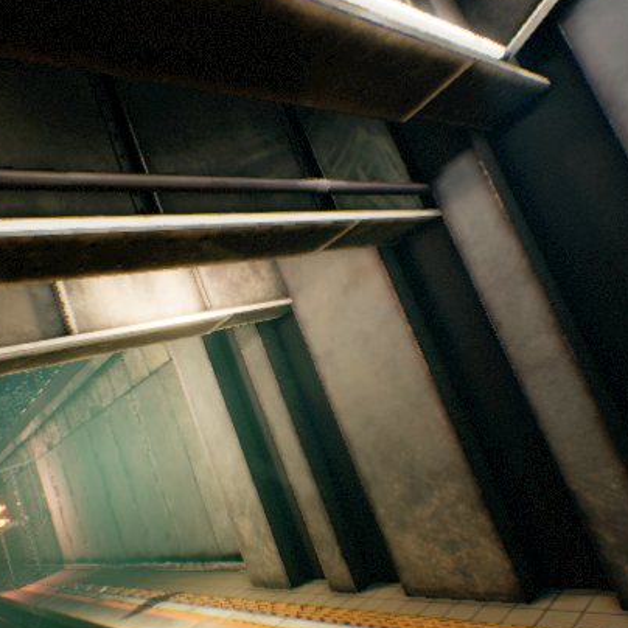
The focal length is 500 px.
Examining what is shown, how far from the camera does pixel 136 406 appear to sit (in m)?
12.9

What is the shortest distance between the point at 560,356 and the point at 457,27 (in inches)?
117

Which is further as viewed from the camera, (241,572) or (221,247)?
(241,572)

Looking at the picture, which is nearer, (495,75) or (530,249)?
(495,75)

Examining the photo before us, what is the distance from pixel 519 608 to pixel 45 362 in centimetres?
560

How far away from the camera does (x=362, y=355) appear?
6368 mm

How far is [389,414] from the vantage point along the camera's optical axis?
6.21 metres

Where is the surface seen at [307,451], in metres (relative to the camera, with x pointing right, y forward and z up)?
(-0.13, 7.37, -2.08)

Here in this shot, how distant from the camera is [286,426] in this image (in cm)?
751

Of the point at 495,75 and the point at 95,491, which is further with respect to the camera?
the point at 95,491

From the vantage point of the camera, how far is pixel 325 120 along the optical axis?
211 inches

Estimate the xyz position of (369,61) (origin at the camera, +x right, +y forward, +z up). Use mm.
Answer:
(323, 3359, 1590)

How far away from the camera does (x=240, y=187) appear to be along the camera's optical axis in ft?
12.0

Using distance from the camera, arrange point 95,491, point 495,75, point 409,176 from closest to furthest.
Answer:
point 495,75
point 409,176
point 95,491

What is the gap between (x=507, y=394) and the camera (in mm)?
5583

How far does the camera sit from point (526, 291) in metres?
4.96

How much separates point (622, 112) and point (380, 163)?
2.17 metres

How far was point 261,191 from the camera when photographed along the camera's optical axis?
3.83m

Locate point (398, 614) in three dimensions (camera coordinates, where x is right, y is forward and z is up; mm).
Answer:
(992, 5884, -3612)

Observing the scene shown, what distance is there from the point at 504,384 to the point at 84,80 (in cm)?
486

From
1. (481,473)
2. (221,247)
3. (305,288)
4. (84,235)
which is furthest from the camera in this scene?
(305,288)

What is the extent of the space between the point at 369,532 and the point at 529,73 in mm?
5888

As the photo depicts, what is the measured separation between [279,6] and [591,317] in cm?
394
